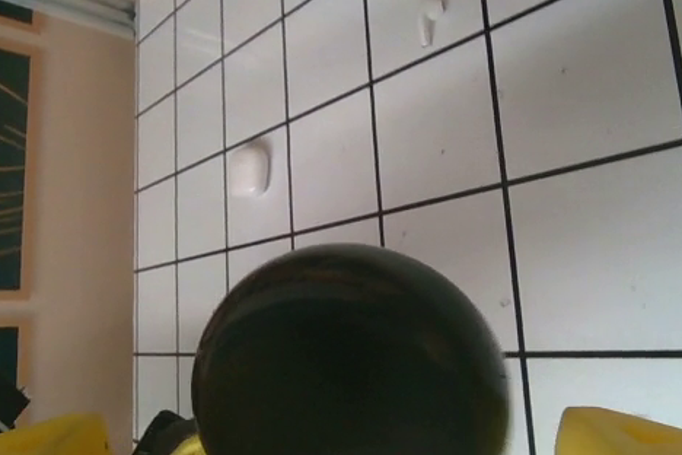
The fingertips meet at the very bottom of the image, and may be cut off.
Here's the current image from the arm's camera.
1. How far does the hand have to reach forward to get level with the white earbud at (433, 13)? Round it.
Close to 14 inches.
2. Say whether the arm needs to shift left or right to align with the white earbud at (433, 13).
right
